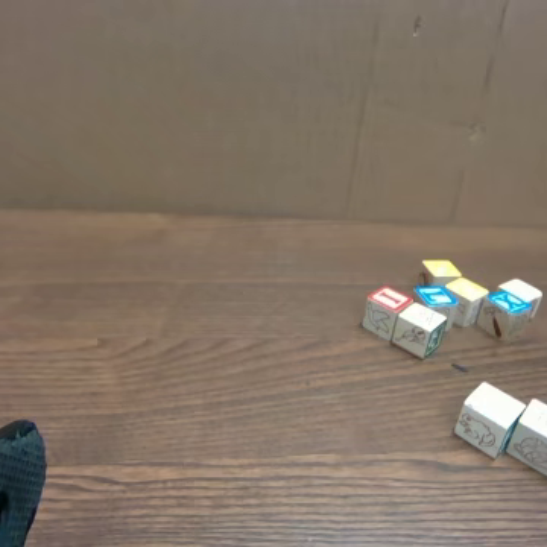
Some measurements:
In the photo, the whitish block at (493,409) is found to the right of the gripper.
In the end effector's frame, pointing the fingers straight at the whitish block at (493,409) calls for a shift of 128 mm right and 143 mm down.
